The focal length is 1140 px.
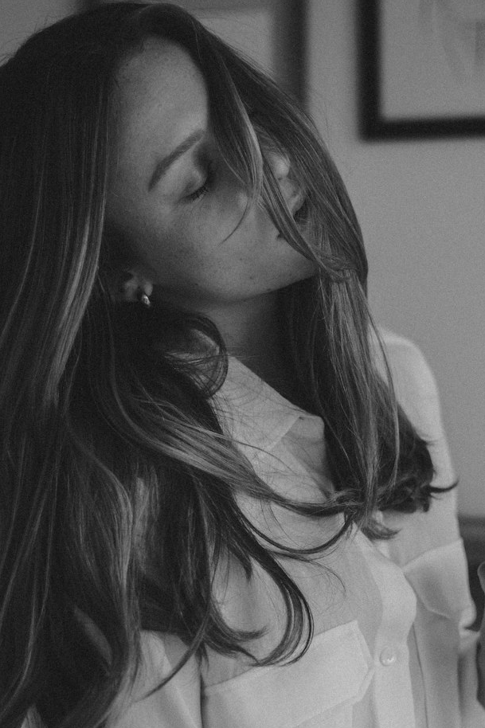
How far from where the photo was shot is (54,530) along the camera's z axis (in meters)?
0.76

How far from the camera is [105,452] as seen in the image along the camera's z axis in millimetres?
769

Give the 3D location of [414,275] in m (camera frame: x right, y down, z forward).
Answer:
(0.28, -0.14, 1.88)

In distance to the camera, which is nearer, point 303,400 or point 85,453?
point 85,453

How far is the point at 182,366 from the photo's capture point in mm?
830

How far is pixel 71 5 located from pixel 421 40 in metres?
0.64

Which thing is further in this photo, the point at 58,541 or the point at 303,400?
the point at 303,400

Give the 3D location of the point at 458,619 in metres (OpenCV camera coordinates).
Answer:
(0.19, 0.23, 1.00)

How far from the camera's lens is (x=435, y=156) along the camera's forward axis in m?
1.85

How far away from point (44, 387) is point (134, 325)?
11cm

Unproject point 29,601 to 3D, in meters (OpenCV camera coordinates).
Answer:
(-0.14, 0.16, 0.77)

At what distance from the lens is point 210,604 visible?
764 millimetres

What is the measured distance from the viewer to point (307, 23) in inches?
74.5

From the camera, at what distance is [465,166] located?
1.84 m

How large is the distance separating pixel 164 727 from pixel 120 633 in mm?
75

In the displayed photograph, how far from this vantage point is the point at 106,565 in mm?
746

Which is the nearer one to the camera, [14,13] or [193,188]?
[193,188]

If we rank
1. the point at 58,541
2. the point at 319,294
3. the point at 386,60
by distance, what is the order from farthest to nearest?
the point at 386,60 > the point at 319,294 > the point at 58,541

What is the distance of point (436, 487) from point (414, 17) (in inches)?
41.1

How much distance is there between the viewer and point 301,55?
6.21ft

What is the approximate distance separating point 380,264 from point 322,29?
395 millimetres

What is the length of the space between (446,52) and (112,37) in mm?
1122

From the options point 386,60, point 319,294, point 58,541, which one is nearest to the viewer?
point 58,541
